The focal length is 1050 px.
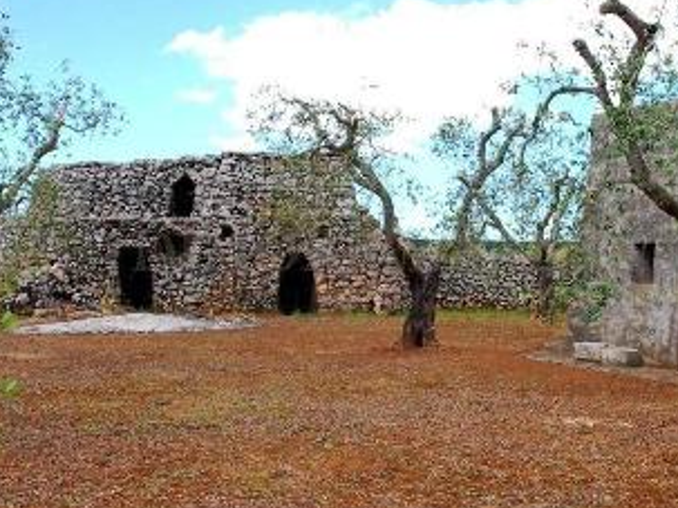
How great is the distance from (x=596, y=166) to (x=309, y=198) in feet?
31.8

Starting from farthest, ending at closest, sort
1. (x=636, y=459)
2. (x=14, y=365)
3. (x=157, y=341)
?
(x=157, y=341) → (x=14, y=365) → (x=636, y=459)

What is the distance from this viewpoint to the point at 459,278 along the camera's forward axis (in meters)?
39.8

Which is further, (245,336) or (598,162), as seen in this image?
(245,336)

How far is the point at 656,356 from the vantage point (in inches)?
776

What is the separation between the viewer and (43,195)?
23.7m

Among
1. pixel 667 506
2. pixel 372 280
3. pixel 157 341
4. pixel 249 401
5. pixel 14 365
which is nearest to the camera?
pixel 667 506

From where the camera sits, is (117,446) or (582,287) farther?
(582,287)

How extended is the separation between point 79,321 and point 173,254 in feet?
22.8

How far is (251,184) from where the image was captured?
123 ft

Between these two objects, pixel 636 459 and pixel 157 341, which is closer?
pixel 636 459

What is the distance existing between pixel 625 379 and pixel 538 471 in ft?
26.6

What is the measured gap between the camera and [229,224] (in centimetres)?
3739

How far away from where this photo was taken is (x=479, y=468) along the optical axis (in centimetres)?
1069

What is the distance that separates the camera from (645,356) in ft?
65.5

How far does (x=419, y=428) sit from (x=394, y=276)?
24695 mm

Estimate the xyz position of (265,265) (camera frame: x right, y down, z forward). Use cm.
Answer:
(-254, 39, 3744)

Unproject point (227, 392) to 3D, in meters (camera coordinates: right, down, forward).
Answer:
(-1.69, 2.12, 16.43)

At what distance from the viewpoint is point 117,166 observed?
39664 millimetres

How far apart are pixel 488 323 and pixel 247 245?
9.13m

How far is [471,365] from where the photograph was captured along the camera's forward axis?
20404 mm

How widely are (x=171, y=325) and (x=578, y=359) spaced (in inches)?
562

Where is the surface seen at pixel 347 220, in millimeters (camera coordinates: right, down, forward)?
(345, -1179, 37295)
